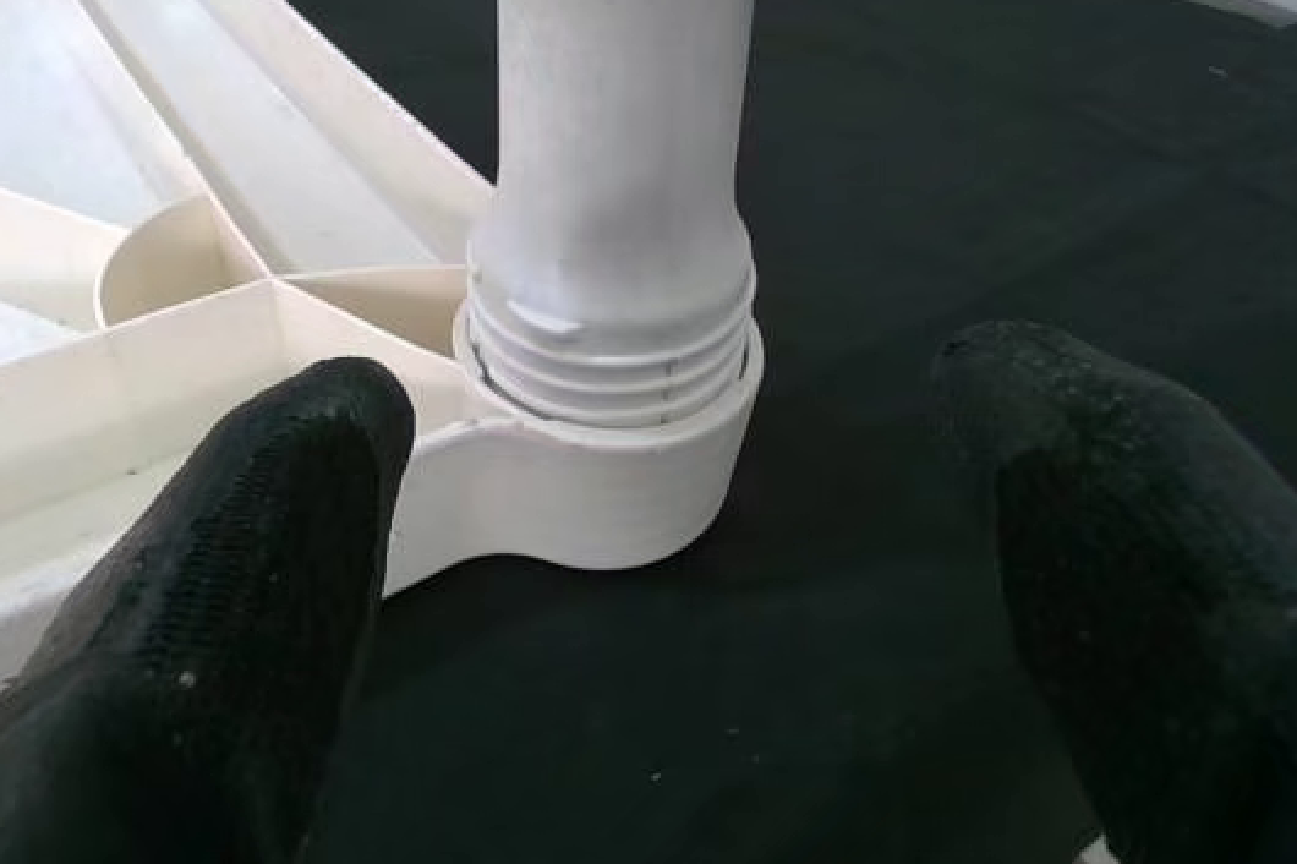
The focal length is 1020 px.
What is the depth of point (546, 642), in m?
0.196
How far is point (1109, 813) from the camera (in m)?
0.070
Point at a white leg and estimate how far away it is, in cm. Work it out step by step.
Pixel: (610, 304)
Edges: (501, 122), (739, 130)
Size in pixels = √((739 - 501)² + (130 - 122)²) = 238 px
Real size ≈ 3.7 cm
Depth = focal length × real size / size in pixels = 1020 × 3.7 / 238 = 15.9 cm
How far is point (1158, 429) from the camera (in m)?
0.073
